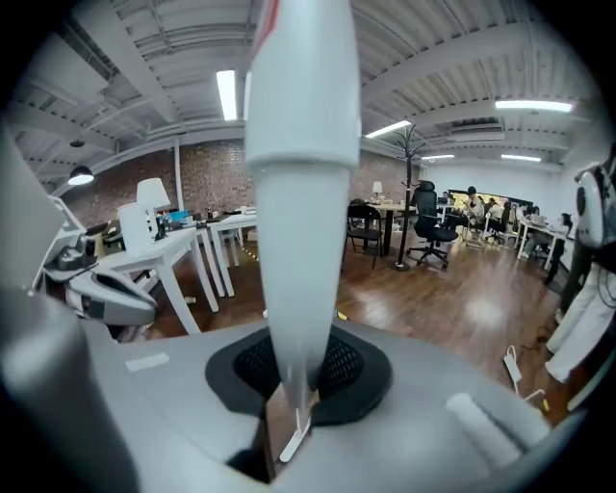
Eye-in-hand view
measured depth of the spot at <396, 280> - 1.44 m
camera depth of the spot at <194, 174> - 2.59 m
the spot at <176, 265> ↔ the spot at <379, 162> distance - 6.33 m
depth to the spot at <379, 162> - 4.37 m
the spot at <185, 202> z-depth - 2.66 m
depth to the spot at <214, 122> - 2.14 m
